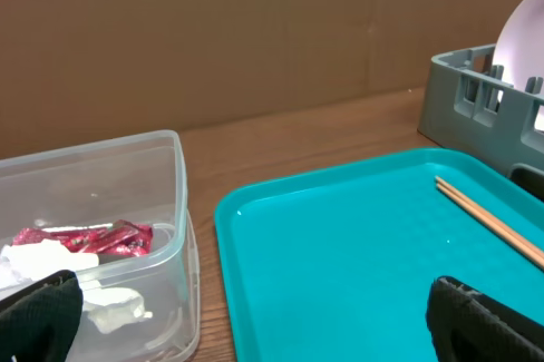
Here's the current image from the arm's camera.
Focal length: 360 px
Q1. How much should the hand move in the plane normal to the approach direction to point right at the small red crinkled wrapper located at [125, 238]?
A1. 11.9 cm to the left and 13.5 cm down.

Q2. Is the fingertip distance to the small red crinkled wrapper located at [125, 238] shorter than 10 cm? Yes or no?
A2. No.

